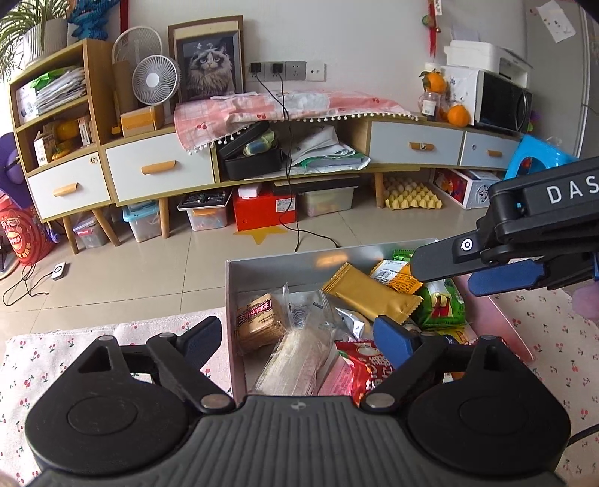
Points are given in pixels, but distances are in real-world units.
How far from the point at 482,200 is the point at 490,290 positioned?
129.1 cm

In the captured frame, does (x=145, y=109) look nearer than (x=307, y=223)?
Yes

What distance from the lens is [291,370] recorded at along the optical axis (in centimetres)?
18.0

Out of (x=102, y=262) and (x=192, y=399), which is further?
(x=102, y=262)

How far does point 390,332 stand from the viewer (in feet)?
0.379

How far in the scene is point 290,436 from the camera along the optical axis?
49 mm

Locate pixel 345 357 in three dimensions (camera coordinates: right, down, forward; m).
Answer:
(0.034, 0.072, 0.186)

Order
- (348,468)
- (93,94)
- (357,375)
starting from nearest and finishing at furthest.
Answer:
(348,468) → (357,375) → (93,94)

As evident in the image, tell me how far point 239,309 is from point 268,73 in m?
0.996

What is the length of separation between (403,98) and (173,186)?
3.469 feet

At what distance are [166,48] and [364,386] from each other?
1.161m

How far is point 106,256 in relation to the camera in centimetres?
89.4

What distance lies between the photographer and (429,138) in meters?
0.945

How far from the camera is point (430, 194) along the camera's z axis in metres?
1.191

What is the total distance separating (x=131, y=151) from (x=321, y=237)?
2.330 feet

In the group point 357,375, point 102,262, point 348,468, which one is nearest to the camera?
point 348,468

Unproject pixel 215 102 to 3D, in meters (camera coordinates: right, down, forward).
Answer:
(-0.269, -0.505, 0.797)

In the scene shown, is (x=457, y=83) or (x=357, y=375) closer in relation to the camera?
(x=357, y=375)

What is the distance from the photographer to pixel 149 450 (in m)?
0.039

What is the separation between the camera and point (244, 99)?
0.808 meters

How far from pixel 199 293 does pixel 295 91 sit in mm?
772

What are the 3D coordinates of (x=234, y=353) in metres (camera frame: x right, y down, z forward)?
(-0.047, 0.074, 0.196)

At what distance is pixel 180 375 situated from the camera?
6.9cm
